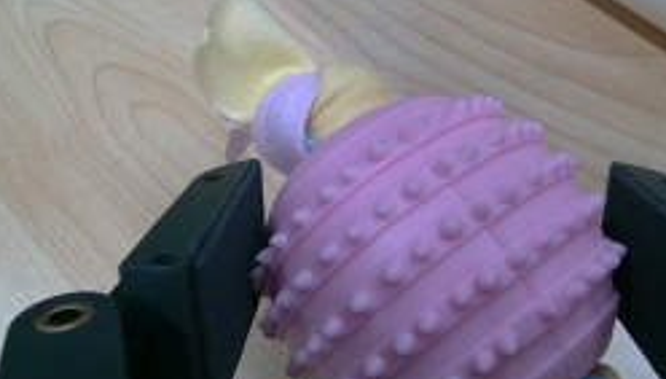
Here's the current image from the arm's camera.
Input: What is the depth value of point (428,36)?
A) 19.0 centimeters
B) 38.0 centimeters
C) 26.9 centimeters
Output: A
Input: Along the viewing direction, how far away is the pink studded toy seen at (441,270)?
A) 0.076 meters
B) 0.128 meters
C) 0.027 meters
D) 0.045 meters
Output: A
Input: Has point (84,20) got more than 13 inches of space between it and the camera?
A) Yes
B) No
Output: B
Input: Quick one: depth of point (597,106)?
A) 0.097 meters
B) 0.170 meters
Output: B
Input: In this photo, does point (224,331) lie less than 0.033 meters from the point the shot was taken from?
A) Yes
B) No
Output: B
